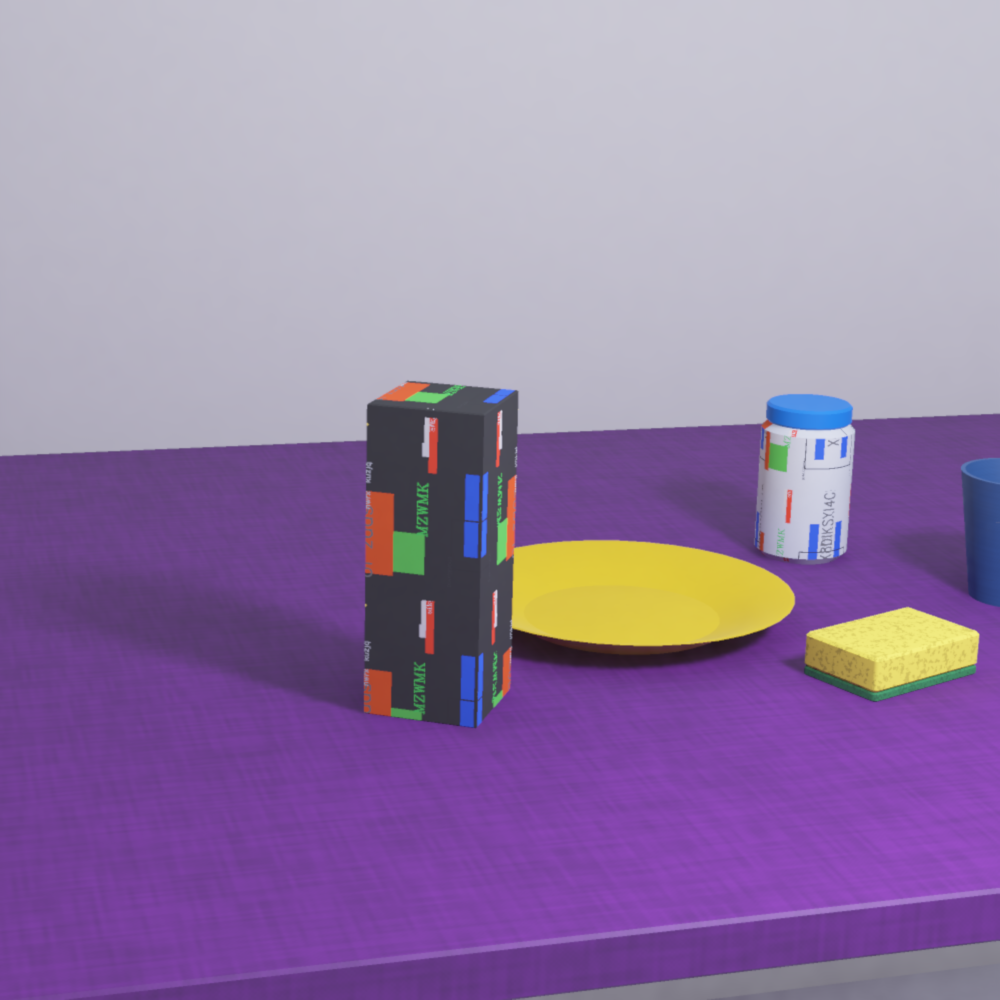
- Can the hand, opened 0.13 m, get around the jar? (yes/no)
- Yes
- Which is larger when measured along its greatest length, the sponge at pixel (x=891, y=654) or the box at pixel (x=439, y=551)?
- The box, in real size.
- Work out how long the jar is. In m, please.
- That's around 0.13 m.
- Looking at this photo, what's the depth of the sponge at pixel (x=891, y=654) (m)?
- Depth: 1.31 m.
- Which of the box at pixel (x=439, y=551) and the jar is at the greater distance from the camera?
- The jar is farther.
